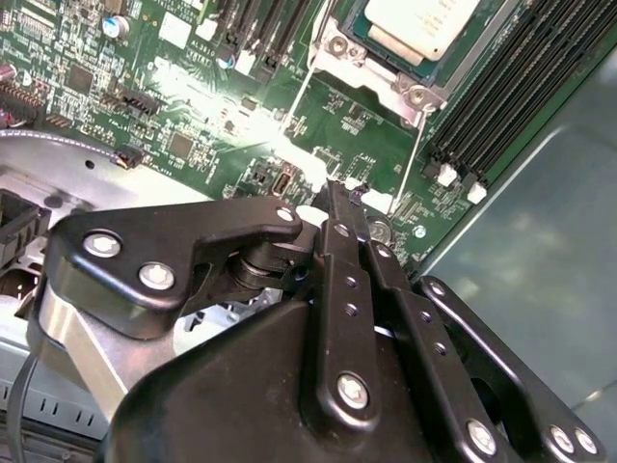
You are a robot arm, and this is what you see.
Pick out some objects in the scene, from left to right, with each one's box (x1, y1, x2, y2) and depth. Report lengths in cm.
green motherboard: [0, 0, 617, 262], 19.8 cm
black memory slot: [257, 0, 285, 53], 17.8 cm
black memory slot: [272, 0, 310, 65], 18.2 cm
black memory slot: [434, 2, 559, 150], 19.5 cm
black memory slot: [455, 0, 596, 168], 18.2 cm
black memory slot: [478, 2, 617, 173], 20.2 cm

